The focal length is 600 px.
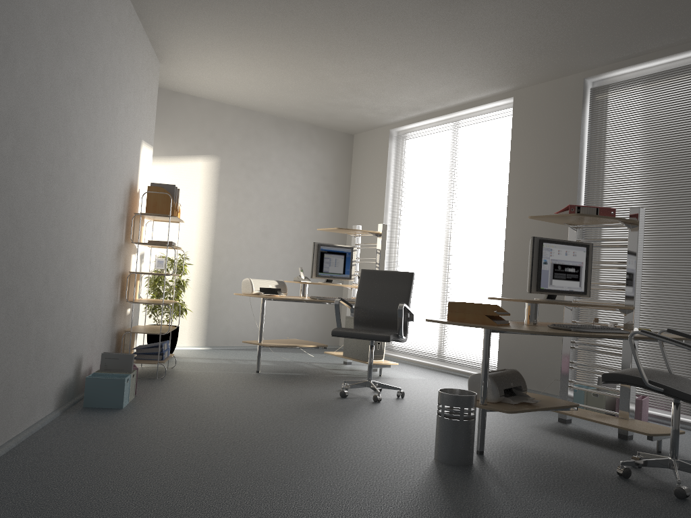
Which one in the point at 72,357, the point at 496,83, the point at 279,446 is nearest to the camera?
the point at 279,446

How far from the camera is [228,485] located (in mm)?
2608

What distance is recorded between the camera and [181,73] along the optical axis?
20.7 ft

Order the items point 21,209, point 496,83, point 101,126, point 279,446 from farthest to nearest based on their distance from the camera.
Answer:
1. point 496,83
2. point 101,126
3. point 279,446
4. point 21,209

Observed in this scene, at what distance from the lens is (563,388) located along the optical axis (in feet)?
14.5

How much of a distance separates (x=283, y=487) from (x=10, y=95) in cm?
212

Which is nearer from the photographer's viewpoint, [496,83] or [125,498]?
[125,498]

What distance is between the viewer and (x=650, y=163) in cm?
496

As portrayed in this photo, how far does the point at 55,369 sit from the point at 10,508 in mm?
1459

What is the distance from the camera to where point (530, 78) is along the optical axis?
5.74 meters

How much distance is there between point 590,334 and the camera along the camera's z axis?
3279mm

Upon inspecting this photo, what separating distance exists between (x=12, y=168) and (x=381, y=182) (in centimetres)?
548

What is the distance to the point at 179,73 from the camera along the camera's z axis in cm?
630

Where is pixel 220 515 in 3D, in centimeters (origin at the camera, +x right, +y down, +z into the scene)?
(-48, 98, 228)

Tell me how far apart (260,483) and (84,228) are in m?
2.19

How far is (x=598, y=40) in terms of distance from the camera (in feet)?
15.7

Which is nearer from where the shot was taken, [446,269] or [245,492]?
[245,492]

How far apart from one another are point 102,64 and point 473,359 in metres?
4.60

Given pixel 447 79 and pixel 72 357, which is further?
pixel 447 79

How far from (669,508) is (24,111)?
11.5 ft

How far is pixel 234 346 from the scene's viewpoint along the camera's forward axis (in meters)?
7.40

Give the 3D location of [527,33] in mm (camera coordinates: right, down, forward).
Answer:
(1443, -1791, 4749)

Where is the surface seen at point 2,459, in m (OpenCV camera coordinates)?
(-1.57, 0.92, 2.74)
